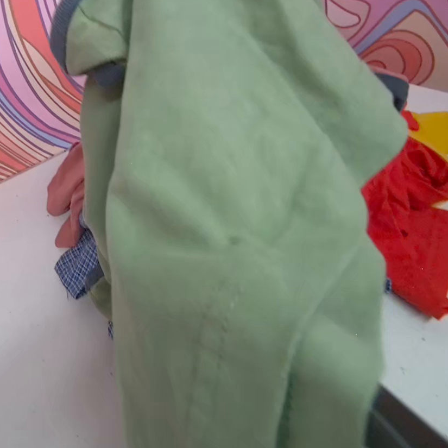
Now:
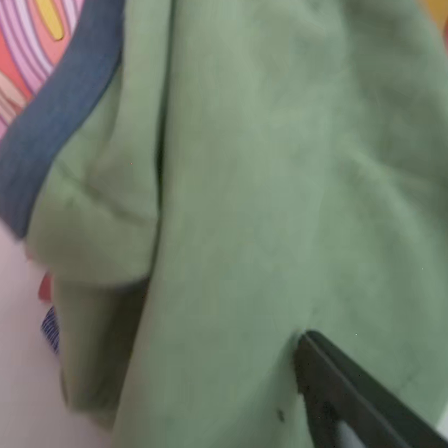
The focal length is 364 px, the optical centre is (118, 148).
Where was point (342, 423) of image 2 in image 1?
on the gripper
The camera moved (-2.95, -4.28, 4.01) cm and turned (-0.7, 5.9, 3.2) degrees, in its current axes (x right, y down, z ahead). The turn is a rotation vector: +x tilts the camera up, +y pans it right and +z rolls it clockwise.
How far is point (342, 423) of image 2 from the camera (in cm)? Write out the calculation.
Same point in image 1: it moves with the camera, so can't triangulate
Estimated depth ≈ 7.6 cm
